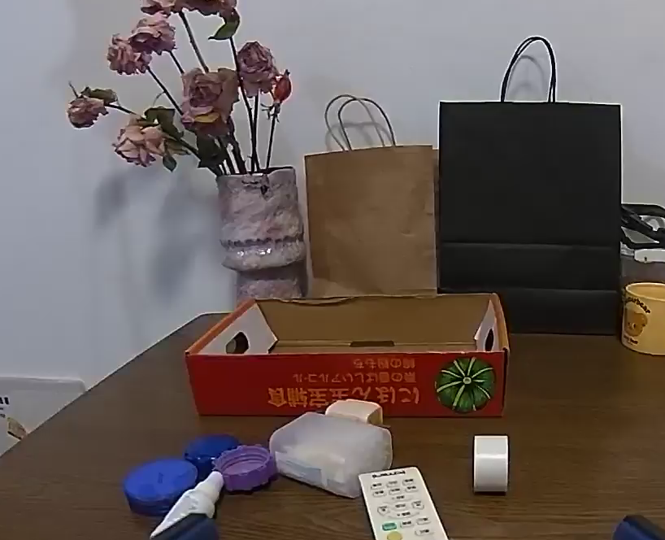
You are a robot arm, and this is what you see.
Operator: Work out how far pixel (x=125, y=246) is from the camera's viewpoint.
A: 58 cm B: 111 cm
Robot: B
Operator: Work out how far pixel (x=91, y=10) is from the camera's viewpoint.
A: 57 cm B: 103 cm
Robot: B
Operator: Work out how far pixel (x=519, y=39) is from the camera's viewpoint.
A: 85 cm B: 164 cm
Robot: A
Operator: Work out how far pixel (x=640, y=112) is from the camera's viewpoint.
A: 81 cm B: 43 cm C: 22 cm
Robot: A
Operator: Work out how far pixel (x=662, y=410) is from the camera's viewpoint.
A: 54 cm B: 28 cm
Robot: A
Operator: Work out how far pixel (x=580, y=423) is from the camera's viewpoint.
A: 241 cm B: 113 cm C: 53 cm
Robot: C
